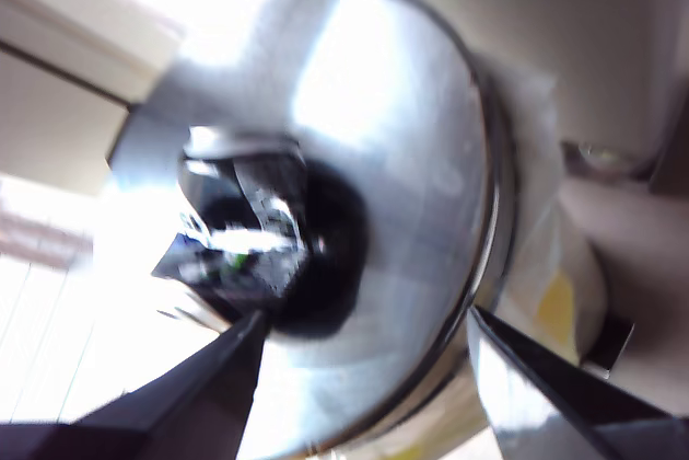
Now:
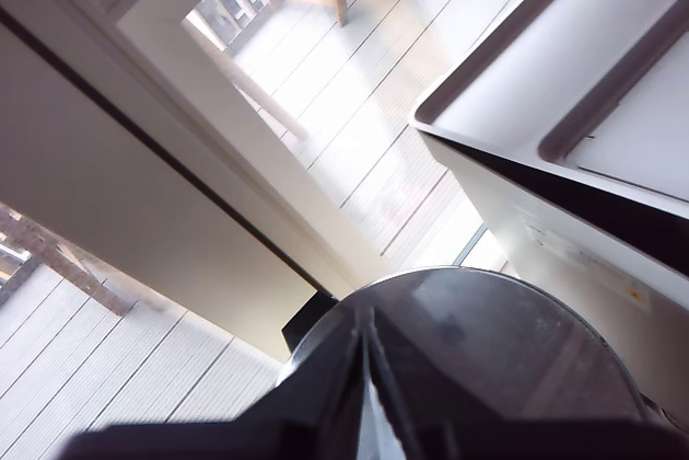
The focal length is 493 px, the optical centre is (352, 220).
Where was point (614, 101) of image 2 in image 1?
out of view
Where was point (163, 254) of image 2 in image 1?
out of view
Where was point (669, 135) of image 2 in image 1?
out of view
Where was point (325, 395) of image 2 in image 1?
on the gripper
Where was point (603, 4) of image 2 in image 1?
out of view
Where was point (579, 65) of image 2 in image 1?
out of view
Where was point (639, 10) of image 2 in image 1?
out of view
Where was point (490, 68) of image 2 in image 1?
out of view
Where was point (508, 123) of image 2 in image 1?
out of view
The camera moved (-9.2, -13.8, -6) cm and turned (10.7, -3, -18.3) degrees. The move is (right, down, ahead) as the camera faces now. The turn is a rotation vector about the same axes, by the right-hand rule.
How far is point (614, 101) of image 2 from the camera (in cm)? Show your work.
In image 1: out of view, so can't triangulate
Depth ≈ 41.9 cm
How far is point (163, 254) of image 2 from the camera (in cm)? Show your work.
In image 1: out of view, so can't triangulate
Depth ≈ 46.5 cm
